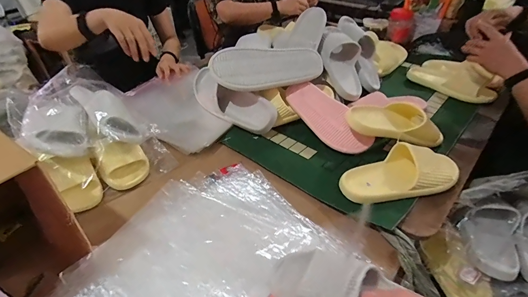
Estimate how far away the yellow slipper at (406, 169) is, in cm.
62.1
